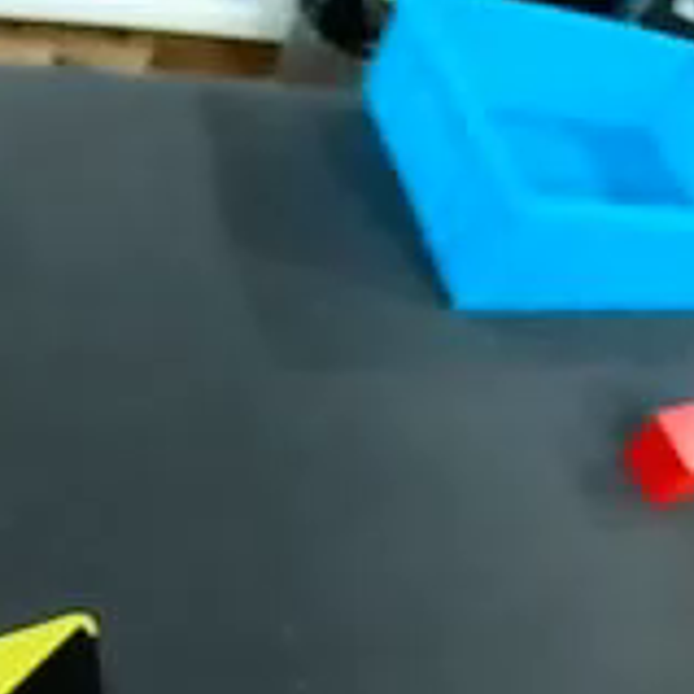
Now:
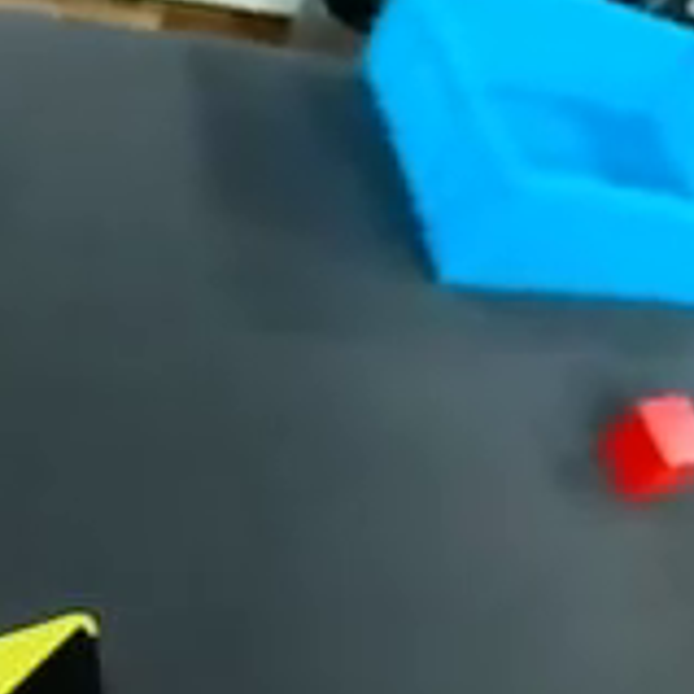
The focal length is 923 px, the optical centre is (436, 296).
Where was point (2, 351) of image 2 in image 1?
[29, 403]
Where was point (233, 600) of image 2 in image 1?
[272, 632]
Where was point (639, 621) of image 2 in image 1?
[666, 626]
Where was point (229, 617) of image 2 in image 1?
[269, 649]
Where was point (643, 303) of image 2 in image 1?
[651, 312]
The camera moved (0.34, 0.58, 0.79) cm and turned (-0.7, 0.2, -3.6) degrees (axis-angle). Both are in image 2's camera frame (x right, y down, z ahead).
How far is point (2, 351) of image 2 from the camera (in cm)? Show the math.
In image 1: (29, 403)
Lens distortion: too large to triangulate
Depth ≈ 28.5 cm
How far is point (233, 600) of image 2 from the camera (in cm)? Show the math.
In image 1: (272, 632)
Lens distortion: too large to triangulate
Depth ≈ 27.1 cm
